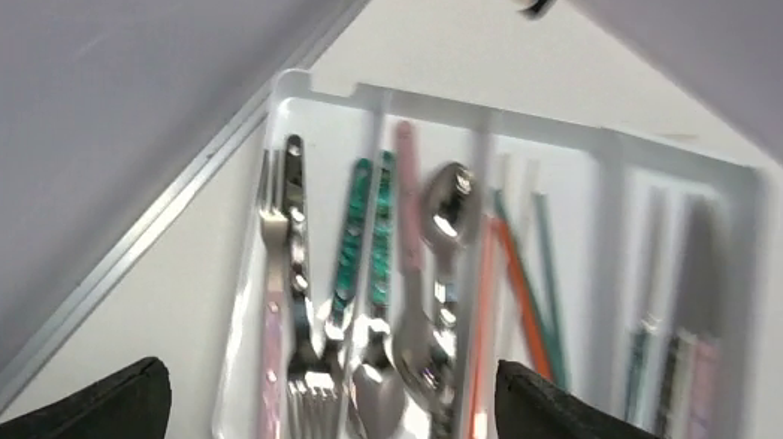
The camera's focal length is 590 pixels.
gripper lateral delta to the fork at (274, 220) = Left by 2.0 inches
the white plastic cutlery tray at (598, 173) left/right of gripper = Right
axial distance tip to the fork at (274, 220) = 9.0 inches
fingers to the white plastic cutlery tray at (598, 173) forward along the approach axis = 11.4 inches
